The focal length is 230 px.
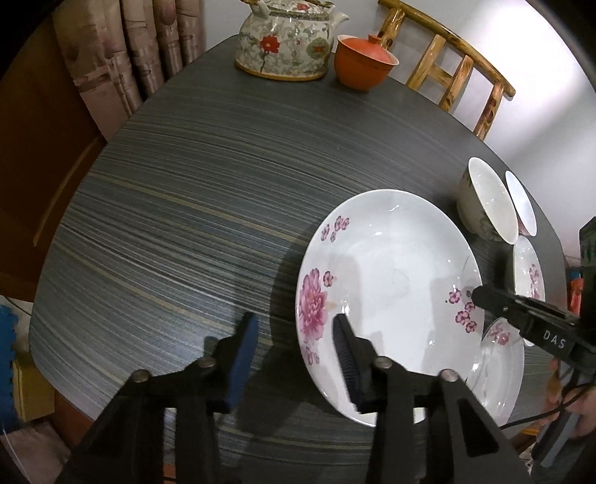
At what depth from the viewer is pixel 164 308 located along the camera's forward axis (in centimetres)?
14.3

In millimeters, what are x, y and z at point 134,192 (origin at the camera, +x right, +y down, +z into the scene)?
(-141, -56, 160)

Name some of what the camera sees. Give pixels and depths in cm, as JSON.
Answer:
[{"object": "big plate", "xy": [387, 283], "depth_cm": 17.7}, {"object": "tabletop", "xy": [179, 209], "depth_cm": 16.5}]

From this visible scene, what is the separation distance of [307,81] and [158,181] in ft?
0.769

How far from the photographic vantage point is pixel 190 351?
0.139 meters

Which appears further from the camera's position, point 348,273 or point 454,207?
point 454,207

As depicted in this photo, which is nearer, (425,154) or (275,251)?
(275,251)

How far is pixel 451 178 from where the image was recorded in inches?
9.82

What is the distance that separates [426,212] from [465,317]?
0.356 ft

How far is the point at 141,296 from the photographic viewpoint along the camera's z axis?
0.141m

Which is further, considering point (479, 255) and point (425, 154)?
point (425, 154)

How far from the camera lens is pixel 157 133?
181 millimetres

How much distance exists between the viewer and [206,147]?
0.608 feet

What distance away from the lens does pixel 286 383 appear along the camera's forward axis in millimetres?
145

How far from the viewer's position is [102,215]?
14.8cm

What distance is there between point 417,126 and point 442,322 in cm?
27.8

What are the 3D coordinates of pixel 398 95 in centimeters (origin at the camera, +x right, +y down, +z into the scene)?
(17.7, -27.4, 28.8)

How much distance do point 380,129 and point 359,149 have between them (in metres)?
0.063
